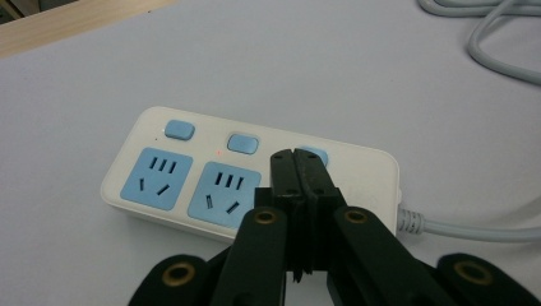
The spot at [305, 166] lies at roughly 101 mm from the camera.
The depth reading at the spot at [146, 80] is 237 mm.
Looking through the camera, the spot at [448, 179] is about 185 mm away.
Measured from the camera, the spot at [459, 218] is 173 mm away.
